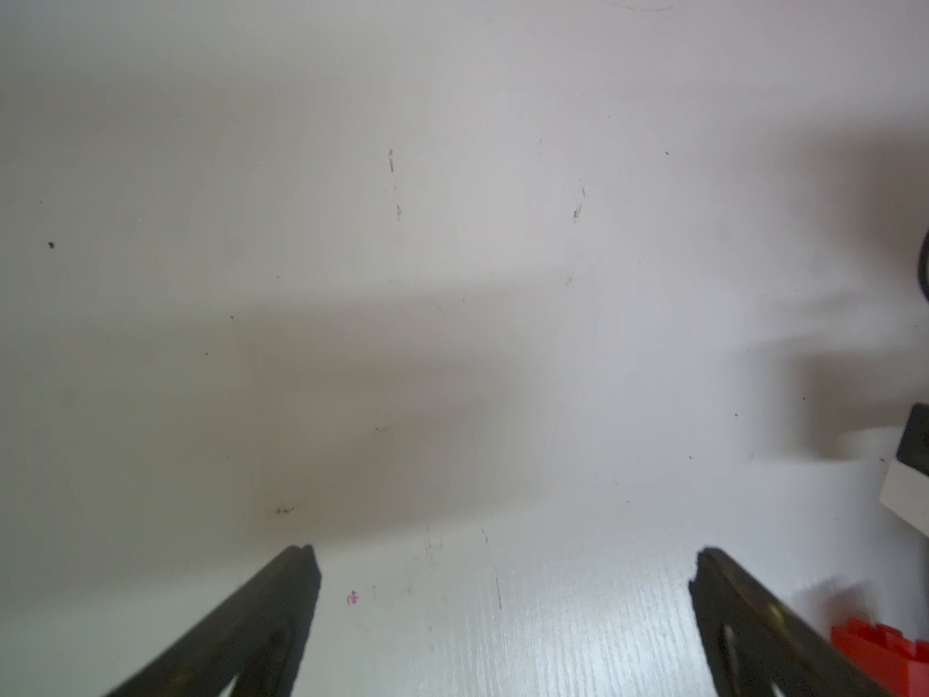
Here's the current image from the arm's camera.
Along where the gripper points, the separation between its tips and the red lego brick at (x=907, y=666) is 2.3 cm.
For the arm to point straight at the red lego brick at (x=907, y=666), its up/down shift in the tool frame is 9.1 cm down.
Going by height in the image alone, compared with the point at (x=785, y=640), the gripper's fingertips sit higher.
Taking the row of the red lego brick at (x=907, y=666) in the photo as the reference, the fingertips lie above it.
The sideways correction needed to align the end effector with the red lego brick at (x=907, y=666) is 16.4 cm to the right.
